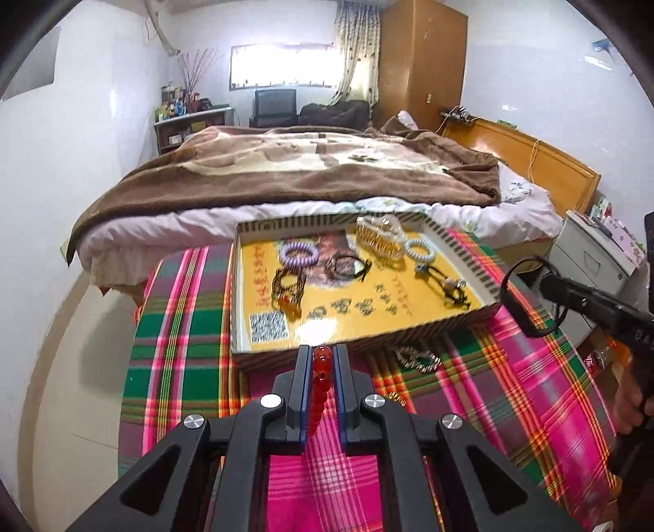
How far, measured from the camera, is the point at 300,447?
0.066 metres

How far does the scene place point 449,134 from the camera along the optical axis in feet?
5.610

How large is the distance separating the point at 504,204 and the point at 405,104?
4.724ft

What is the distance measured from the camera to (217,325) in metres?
0.257

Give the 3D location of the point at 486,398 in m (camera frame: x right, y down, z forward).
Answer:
(0.168, 0.116, 0.201)

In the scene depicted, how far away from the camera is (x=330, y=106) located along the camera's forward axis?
2.009m

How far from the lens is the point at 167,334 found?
23.9 centimetres

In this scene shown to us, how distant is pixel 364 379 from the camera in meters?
0.093

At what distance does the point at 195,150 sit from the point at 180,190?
36.8 cm

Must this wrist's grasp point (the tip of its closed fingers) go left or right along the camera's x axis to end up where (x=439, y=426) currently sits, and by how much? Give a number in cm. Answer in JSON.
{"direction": "right", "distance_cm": 3.6}

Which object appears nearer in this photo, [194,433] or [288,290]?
[194,433]

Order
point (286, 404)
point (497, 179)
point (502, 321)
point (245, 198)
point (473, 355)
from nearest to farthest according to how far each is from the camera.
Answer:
point (286, 404) → point (473, 355) → point (502, 321) → point (245, 198) → point (497, 179)

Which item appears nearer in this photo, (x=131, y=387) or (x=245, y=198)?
(x=131, y=387)

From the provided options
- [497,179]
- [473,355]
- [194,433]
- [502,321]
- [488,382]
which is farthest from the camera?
[497,179]

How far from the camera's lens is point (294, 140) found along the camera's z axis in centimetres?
115.4

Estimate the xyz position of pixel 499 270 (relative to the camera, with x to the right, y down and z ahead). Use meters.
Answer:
(0.315, -0.029, 0.372)

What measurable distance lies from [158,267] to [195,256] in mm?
63

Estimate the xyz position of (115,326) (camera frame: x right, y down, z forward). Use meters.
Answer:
(-0.907, 0.177, 0.807)

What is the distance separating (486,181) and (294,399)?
4.184ft

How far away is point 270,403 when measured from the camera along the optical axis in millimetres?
76

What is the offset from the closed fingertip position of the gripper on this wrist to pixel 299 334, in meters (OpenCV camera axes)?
(-0.025, 0.014, 0.123)

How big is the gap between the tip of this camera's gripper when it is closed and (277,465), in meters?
0.114

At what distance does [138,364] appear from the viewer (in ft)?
0.669

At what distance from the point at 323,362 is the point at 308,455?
113 millimetres

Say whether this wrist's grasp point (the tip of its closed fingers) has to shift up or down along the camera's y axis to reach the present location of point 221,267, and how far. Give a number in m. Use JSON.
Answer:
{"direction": "up", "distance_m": 0.061}

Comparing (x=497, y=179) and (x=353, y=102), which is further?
(x=353, y=102)

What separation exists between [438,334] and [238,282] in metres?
0.245
